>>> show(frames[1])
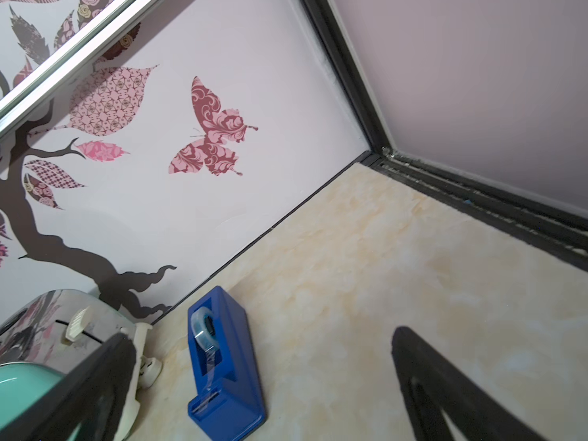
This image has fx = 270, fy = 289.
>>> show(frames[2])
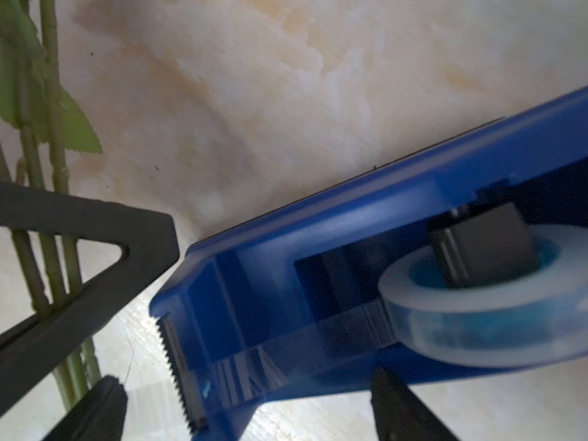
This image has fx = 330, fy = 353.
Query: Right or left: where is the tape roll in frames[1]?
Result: left
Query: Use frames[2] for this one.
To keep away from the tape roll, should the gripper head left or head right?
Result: left
